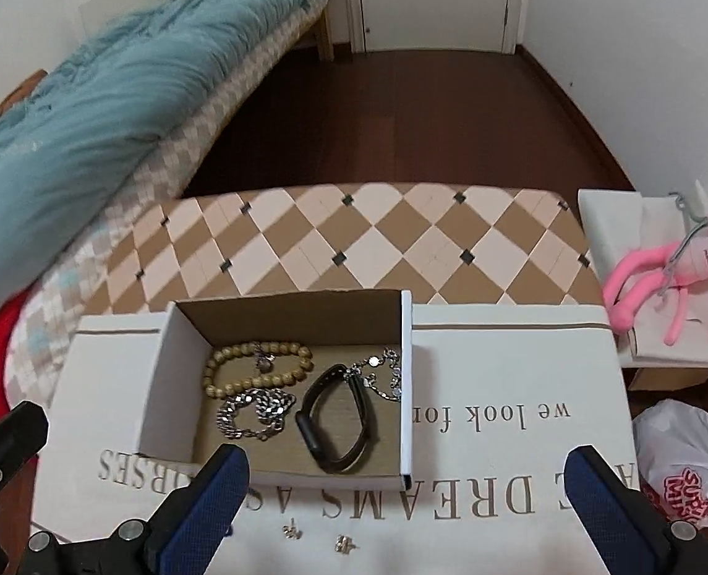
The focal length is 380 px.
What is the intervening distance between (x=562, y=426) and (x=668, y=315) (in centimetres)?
53.3

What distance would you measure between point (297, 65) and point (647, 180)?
1.861 m

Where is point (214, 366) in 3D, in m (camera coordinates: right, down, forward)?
(-0.121, 0.064, 0.309)

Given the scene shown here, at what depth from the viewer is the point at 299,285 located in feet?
1.163

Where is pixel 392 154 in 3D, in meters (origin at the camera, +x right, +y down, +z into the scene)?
(0.120, -0.453, 1.233)

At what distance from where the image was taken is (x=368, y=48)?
1929 mm

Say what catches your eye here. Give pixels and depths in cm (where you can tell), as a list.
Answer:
- thinner silver chain [384,374]
- open cardboard box [285,389]: 29.2 cm
- black wristband [338,420]: 27.1 cm
- pink plush toy [694,272]: 52.4 cm
- beaded bracelet [258,368]
- white plastic bag [694,464]: 40.0 cm

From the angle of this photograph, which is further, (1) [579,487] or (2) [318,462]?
(2) [318,462]

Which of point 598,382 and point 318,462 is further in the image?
point 598,382

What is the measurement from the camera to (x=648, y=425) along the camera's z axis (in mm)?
527

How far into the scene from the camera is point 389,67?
1.746m

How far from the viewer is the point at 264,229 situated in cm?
40.8

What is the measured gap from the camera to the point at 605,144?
1071 millimetres

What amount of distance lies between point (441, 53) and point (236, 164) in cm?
134.9

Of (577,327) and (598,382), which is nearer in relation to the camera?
(598,382)

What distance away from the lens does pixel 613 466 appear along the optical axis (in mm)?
214

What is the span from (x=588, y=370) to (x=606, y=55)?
128.7cm

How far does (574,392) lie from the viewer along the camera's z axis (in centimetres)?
25.6
